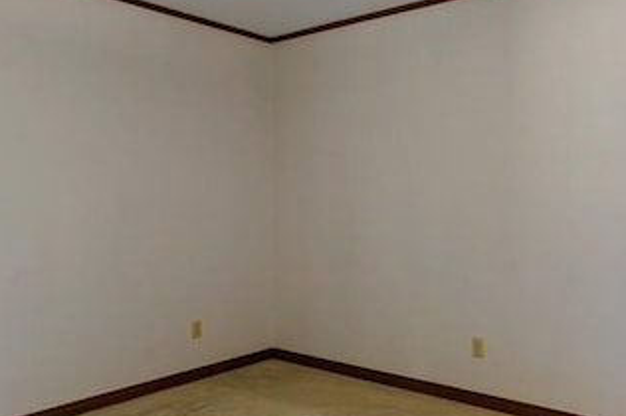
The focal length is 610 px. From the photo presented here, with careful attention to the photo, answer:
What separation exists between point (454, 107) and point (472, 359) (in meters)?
1.55

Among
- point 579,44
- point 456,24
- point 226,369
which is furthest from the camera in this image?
point 226,369

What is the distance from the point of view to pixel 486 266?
353 centimetres

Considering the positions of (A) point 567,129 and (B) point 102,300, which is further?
(B) point 102,300

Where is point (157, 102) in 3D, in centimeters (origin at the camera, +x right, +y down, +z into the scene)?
(-100, -70, 416)

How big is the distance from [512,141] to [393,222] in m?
1.04

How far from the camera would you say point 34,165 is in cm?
361

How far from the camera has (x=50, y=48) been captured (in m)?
3.66

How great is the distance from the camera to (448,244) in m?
3.74

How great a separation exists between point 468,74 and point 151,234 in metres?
2.29

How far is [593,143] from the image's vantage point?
303 cm

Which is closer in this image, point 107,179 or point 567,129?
point 567,129

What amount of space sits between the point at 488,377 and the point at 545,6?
217 centimetres

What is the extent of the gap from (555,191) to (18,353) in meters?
3.06

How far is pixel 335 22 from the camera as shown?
4355 mm

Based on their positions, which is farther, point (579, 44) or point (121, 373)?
point (121, 373)

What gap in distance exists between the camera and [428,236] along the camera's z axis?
12.6 ft

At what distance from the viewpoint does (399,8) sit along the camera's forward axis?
12.9ft

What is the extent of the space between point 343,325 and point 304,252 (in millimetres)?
656

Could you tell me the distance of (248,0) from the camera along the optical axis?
13.0ft

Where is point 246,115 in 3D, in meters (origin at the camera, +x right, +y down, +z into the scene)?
(-0.48, -0.71, 4.72)

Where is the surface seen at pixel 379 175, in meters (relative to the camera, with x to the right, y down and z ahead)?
(0.47, -0.23, 4.15)

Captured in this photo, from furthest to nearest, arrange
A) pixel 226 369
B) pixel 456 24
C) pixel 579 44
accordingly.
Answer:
1. pixel 226 369
2. pixel 456 24
3. pixel 579 44
